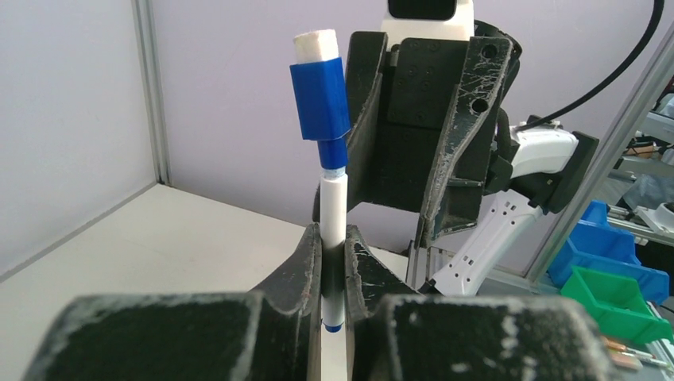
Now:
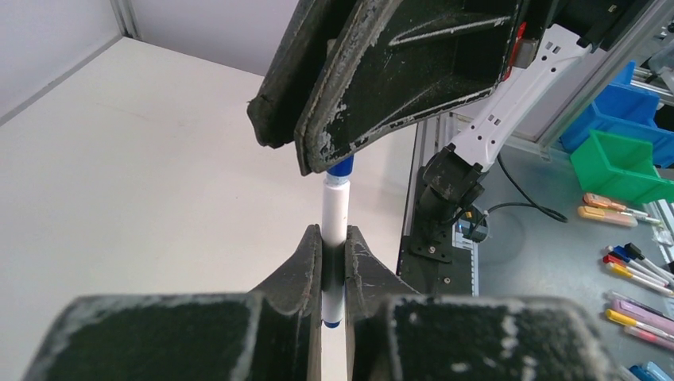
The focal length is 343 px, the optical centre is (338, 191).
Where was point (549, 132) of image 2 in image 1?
[535, 268]
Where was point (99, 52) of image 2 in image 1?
[135, 196]
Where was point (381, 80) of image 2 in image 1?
moved
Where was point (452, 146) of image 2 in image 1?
[433, 281]
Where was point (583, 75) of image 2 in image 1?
[552, 217]
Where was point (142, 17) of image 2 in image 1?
[176, 168]
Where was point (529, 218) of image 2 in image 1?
hidden
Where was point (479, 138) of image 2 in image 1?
[456, 275]
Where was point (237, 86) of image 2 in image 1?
[246, 224]
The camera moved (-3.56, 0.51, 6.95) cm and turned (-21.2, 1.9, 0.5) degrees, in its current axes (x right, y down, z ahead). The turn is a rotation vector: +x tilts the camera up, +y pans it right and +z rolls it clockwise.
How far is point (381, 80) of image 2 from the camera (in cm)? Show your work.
Same point in image 1: it moved, so can't triangulate
Depth ≈ 9.0 cm
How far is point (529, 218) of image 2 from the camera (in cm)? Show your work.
Same point in image 1: hidden, so can't triangulate
Depth ≈ 64.8 cm
